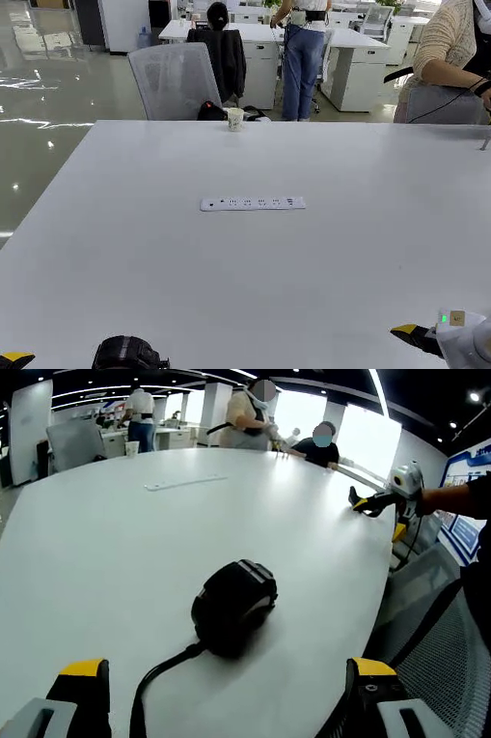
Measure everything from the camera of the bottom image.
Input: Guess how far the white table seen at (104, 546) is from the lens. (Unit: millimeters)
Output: The camera is 293 millimeters from the white table seen at (104, 546).
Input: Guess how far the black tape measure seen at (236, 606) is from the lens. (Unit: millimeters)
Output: The camera is 159 millimeters from the black tape measure seen at (236, 606).
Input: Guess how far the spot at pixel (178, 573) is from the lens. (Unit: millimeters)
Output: The camera is 284 millimeters from the spot at pixel (178, 573).
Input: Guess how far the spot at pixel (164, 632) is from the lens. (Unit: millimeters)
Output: The camera is 202 millimeters from the spot at pixel (164, 632).
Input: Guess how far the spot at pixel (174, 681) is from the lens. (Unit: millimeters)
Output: The camera is 160 millimeters from the spot at pixel (174, 681).
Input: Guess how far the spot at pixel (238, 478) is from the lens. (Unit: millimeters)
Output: The camera is 744 millimeters from the spot at pixel (238, 478).
